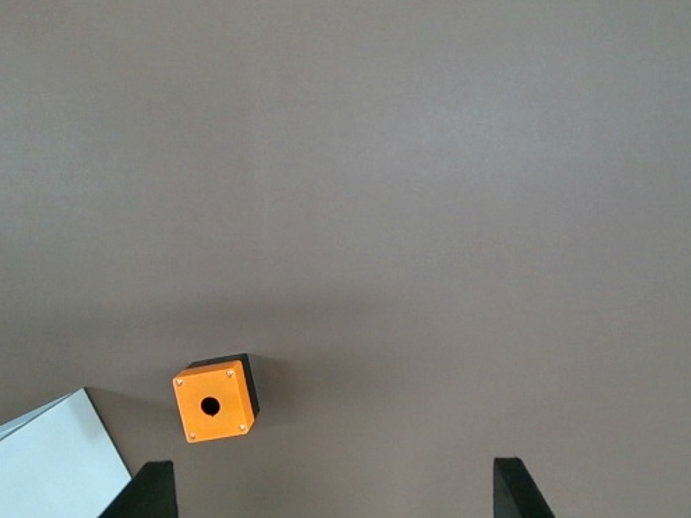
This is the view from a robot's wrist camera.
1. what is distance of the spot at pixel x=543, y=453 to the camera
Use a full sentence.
The camera's distance to the spot at pixel x=543, y=453 comes out to 0.649 meters.
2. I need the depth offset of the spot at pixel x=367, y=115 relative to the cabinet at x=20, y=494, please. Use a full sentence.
Along the optical axis, the spot at pixel x=367, y=115 is offset behind the cabinet at x=20, y=494 by 0.110 meters.
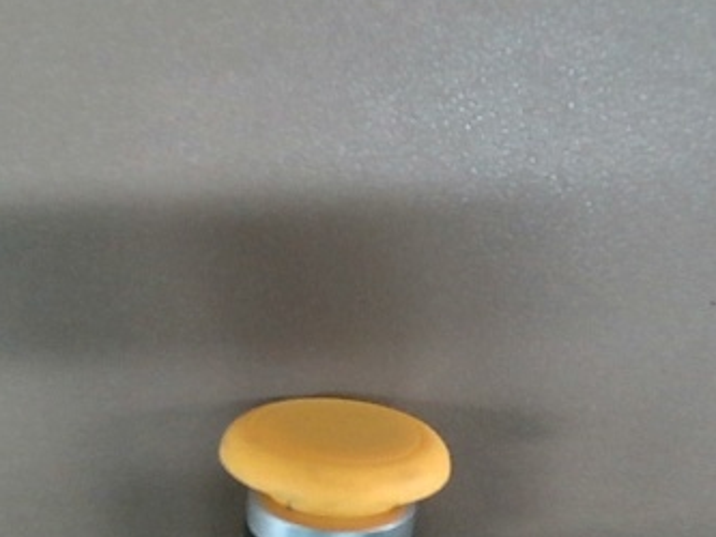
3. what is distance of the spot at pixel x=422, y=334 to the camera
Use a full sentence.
The camera's distance to the spot at pixel x=422, y=334 comes out to 0.154 meters.
